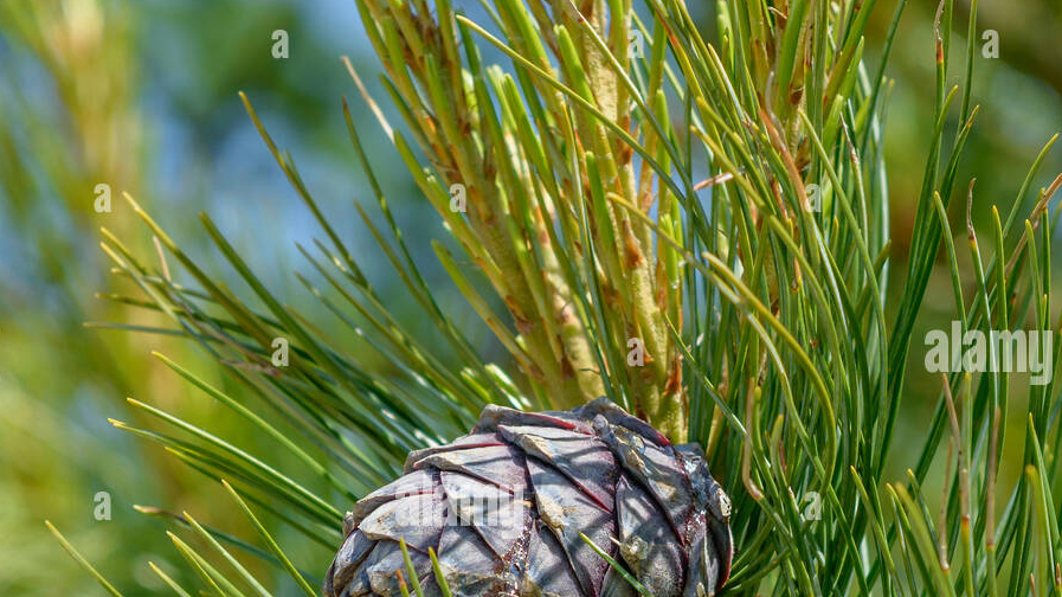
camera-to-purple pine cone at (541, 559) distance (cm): 29.7
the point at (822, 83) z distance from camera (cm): 31.0
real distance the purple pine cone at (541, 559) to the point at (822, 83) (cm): 9.4
